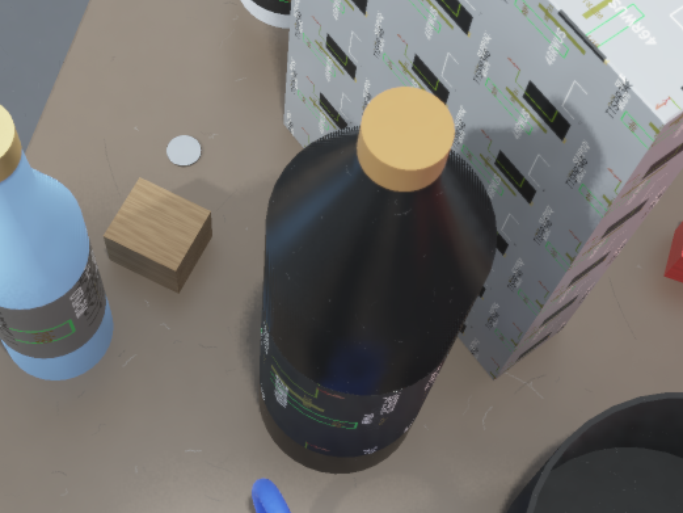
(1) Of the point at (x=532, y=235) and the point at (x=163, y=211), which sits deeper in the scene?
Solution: The point at (x=163, y=211)
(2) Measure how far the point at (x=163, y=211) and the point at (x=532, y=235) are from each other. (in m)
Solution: 0.227m
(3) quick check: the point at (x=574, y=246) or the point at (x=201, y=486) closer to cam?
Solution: The point at (x=574, y=246)
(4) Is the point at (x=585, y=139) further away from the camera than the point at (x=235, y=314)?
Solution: No
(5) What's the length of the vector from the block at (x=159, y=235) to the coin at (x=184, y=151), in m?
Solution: 0.077m
